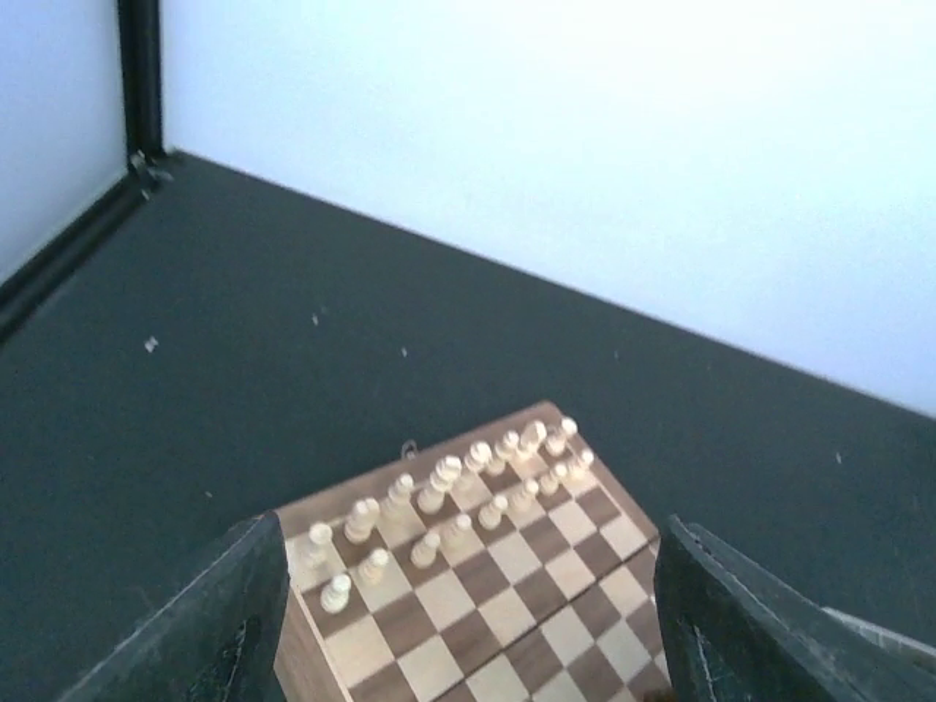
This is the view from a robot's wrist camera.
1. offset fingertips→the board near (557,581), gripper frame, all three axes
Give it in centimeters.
right by 5.7; down by 24.0; forward by 21.7
